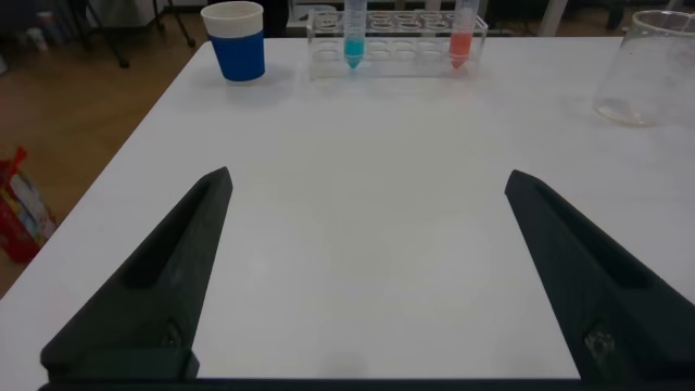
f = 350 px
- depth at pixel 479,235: 29 cm
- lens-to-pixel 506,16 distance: 293 cm
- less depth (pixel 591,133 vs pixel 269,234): pixel 269,234
